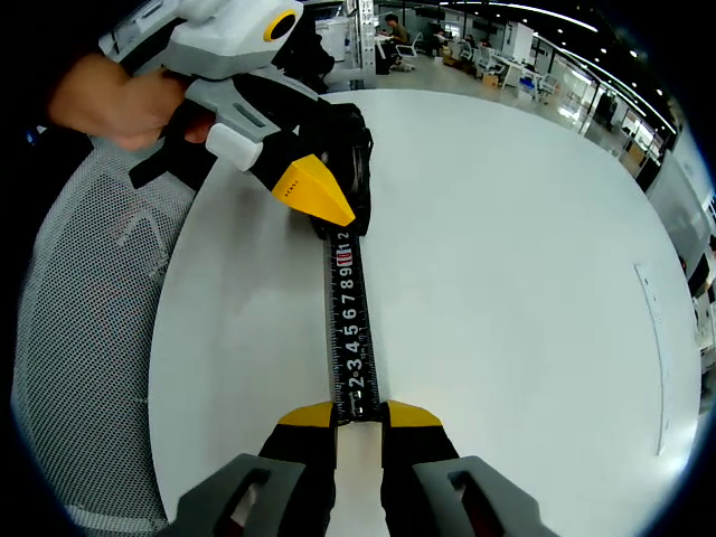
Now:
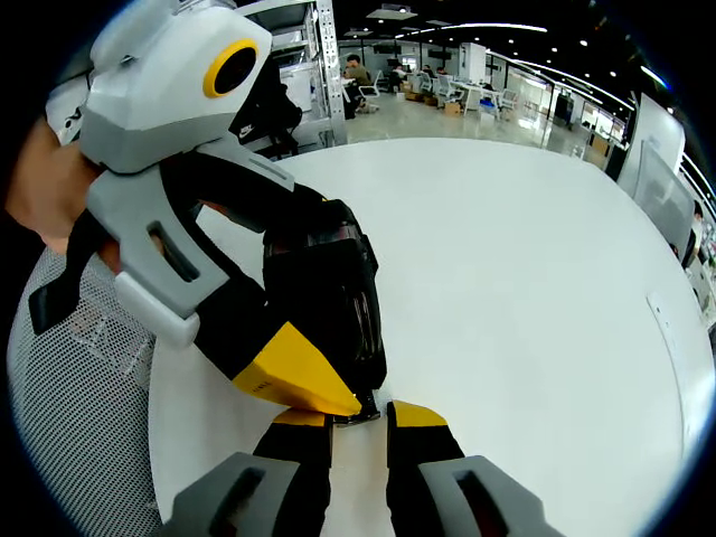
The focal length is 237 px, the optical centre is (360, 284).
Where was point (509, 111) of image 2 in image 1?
[549, 95]
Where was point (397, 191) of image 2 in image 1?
[410, 125]
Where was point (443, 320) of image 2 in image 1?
[427, 205]
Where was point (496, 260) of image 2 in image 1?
[481, 178]
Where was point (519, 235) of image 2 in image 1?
[508, 170]
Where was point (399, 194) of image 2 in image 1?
[411, 127]
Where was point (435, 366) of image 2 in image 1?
[416, 233]
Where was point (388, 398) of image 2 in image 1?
[374, 249]
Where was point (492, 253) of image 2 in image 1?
[480, 174]
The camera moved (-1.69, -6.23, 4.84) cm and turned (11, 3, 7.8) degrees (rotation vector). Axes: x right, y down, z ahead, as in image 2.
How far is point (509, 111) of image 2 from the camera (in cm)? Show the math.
In image 1: (549, 95)
Lens distortion: too large to triangulate
Depth by eye ≈ 253.7 cm
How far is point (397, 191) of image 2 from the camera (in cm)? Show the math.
In image 1: (410, 125)
Lens distortion: too large to triangulate
Depth by eye ≈ 26.6 cm
